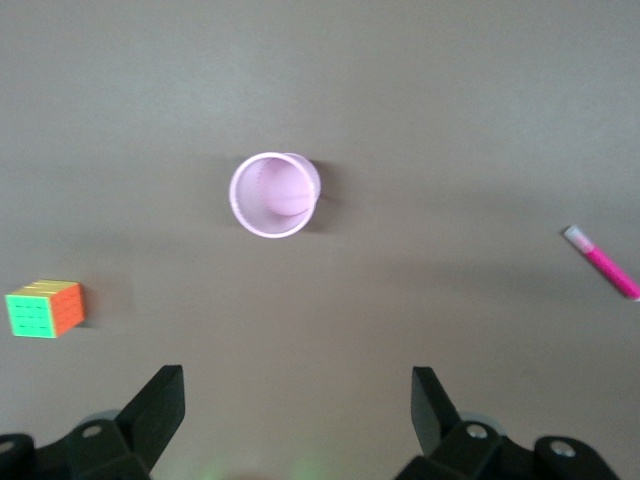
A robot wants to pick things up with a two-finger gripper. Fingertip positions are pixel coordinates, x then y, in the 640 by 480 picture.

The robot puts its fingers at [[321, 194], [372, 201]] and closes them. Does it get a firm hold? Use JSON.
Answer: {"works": false, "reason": "finger_hits_object"}

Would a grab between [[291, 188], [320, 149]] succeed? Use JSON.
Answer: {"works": true}

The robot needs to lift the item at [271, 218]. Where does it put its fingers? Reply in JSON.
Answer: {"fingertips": [[249, 150], [264, 173]]}

